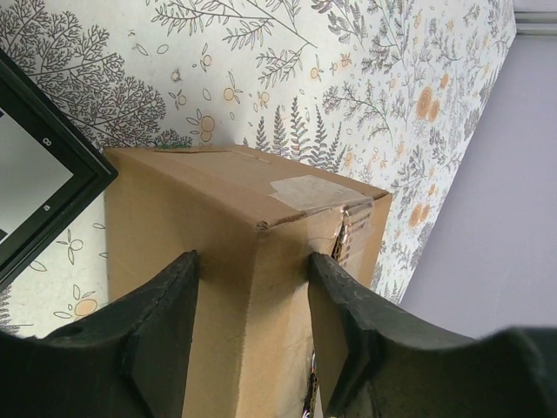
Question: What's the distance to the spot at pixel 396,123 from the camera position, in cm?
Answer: 43.2 centimetres.

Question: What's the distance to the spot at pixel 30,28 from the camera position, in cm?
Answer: 15.2 centimetres.

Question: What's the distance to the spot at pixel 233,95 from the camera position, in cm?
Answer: 24.5 centimetres.

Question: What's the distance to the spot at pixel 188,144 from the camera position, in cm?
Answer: 23.0 centimetres.

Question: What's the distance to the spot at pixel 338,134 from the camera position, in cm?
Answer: 35.1 centimetres.

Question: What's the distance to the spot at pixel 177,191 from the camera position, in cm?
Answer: 15.0 centimetres.

